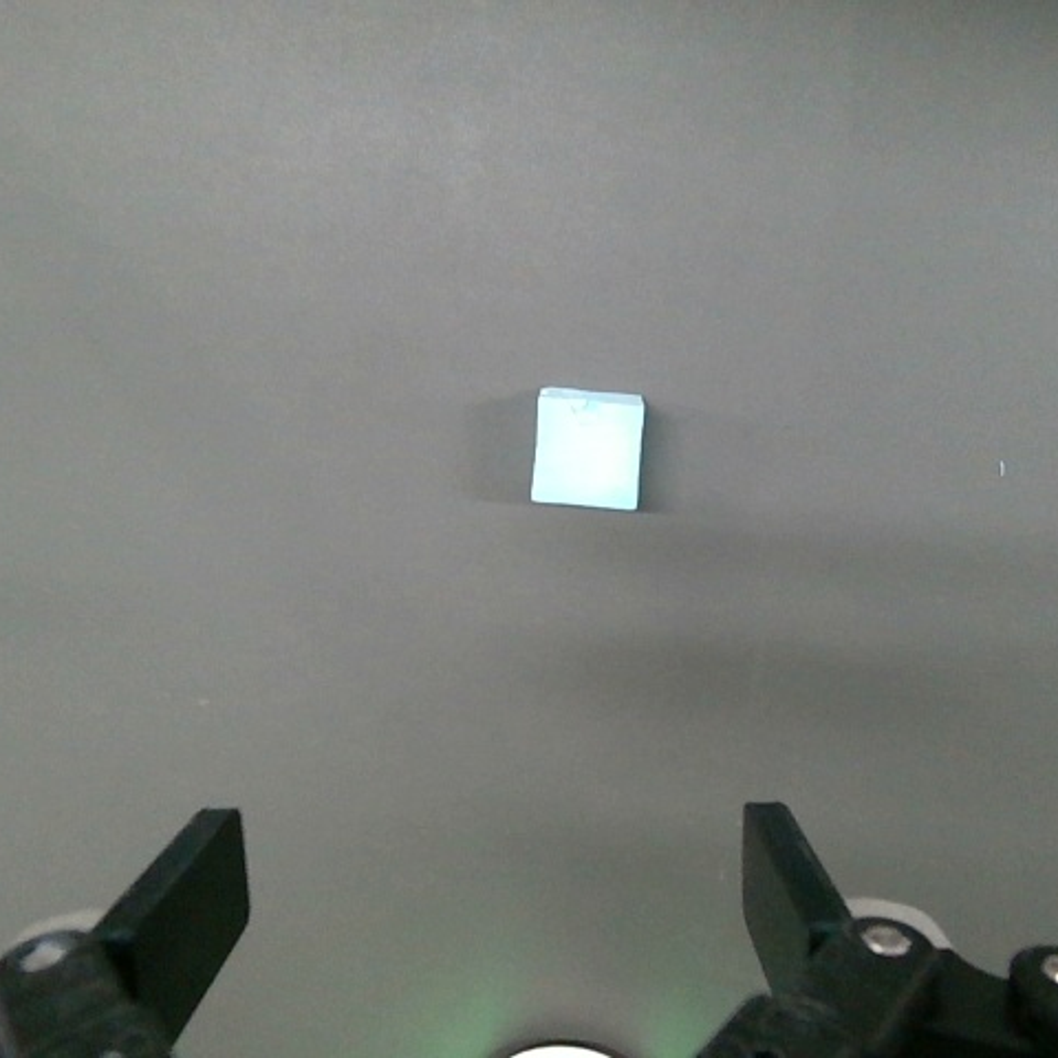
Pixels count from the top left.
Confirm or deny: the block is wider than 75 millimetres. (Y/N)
N
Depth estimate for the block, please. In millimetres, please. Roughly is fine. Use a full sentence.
The distance from the camera to the block comes out to 468 millimetres.
